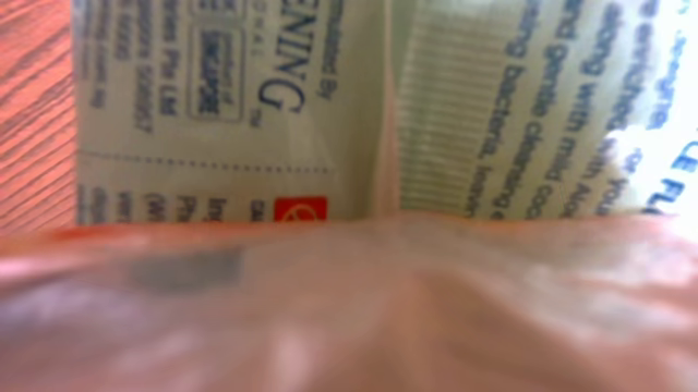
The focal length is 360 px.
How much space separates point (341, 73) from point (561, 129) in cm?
7.1

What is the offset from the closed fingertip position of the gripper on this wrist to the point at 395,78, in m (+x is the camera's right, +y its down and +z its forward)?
(0.014, -0.069, 0.009)

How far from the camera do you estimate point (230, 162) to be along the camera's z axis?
0.11 m

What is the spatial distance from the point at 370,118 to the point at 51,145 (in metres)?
0.25

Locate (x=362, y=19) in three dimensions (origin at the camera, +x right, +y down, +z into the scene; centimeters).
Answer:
(0.3, -4.9, 9.8)

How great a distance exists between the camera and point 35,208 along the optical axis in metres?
0.25

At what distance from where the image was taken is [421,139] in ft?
0.36

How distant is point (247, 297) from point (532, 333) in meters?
0.10

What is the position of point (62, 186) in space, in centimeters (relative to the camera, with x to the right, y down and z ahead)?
(-20.4, -0.7, 24.8)

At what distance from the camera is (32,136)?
0.24 meters

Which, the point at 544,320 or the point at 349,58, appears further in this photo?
the point at 544,320

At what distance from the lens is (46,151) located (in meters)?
0.24

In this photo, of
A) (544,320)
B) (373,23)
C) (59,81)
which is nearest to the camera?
(373,23)

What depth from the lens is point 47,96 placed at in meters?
0.23

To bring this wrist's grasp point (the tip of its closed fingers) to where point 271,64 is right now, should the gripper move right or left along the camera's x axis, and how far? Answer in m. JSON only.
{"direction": "left", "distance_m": 0.021}

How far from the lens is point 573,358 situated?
0.396 feet

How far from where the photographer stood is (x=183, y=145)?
104mm

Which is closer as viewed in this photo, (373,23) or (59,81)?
(373,23)

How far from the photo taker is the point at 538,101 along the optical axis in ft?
0.35

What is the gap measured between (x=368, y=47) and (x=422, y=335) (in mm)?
91

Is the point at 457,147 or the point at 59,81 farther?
the point at 59,81

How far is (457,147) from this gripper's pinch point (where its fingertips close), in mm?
63

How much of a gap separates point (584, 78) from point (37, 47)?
12.10 inches

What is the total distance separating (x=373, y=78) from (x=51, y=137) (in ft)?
0.83

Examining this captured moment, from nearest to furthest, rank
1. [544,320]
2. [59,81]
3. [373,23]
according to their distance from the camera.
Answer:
[373,23] → [544,320] → [59,81]

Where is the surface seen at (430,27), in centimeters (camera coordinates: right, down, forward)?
(2.3, -4.8, 10.0)
